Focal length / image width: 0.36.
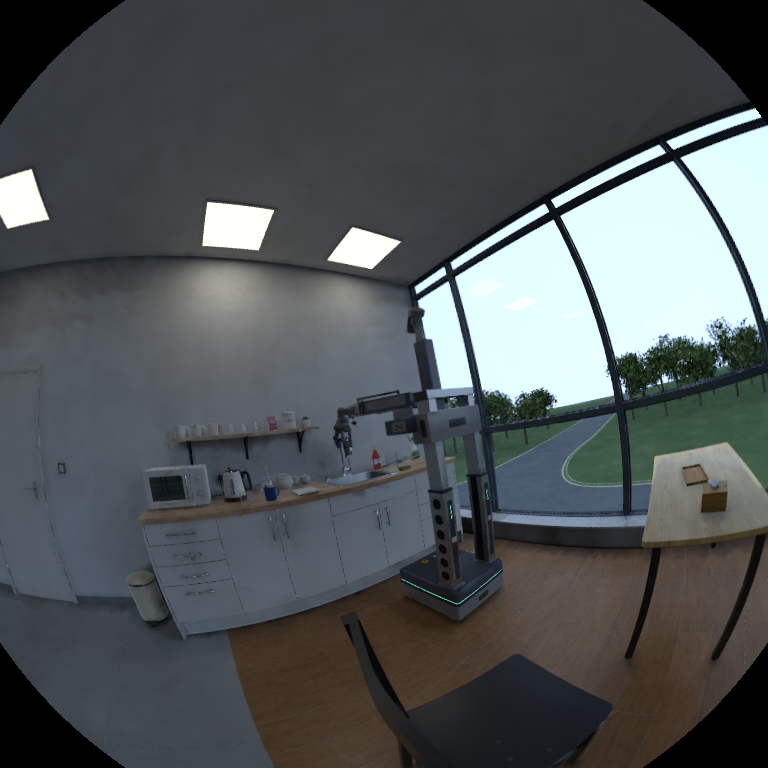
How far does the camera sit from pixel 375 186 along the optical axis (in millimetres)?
1808

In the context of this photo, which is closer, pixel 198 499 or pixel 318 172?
pixel 198 499

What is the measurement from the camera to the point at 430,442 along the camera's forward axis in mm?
1435

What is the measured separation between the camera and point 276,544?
1.518 m

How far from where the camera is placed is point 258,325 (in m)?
2.351

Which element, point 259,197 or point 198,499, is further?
point 259,197

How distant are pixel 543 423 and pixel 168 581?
121.19 inches

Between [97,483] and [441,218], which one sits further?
[441,218]

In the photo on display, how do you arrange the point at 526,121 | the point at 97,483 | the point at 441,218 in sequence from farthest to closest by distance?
the point at 441,218, the point at 97,483, the point at 526,121

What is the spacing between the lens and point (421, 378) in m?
1.759

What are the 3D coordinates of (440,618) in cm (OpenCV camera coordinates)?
(35.7, 148.2, 130.0)

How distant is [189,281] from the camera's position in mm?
2013

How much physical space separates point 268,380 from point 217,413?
0.542 meters

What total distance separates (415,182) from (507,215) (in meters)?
1.077

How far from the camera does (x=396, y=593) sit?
1.697 meters

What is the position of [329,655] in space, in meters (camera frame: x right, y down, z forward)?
(-0.309, 1.541, 1.026)

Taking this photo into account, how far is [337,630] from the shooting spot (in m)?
1.278

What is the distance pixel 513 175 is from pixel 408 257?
1.496 metres

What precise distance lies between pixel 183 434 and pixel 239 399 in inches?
22.85

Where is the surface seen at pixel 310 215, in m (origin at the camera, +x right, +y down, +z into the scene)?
(-0.623, -1.429, 2.013)

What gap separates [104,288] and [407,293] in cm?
350.8

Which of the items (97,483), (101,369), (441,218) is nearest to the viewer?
(97,483)

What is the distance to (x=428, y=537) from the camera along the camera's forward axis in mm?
2201
